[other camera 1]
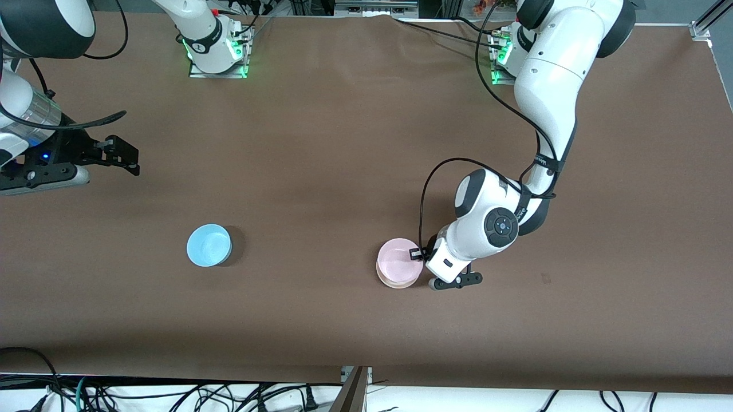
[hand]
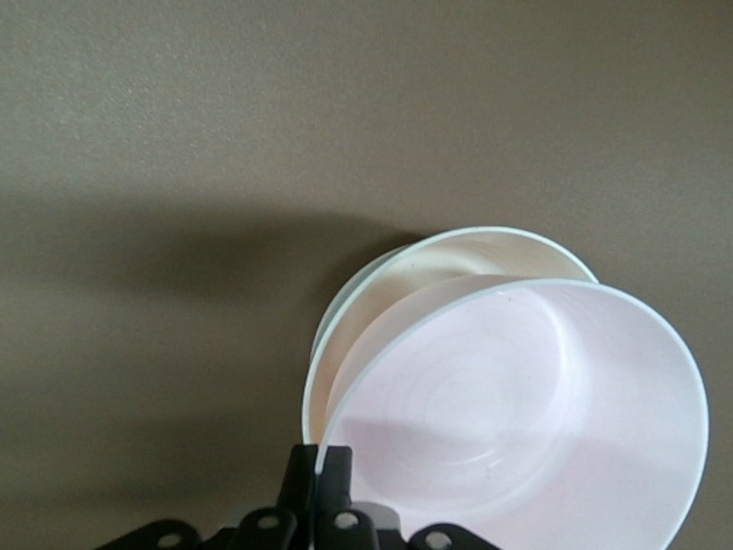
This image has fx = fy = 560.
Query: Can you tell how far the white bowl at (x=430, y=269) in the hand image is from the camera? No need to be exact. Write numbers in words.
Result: two hundred twenty-three millimetres
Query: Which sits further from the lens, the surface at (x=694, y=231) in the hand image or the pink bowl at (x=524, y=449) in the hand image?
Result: the surface at (x=694, y=231) in the hand image
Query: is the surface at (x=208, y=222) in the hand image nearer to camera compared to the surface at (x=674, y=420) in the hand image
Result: no
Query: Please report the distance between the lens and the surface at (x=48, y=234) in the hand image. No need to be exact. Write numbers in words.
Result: one hundred eighty-one millimetres
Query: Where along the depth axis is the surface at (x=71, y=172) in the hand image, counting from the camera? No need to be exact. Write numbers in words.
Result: one hundred eighty millimetres
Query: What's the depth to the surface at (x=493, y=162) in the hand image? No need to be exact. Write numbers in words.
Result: two hundred twenty-six millimetres
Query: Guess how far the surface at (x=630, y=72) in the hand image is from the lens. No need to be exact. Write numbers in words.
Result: two hundred thirty-six millimetres
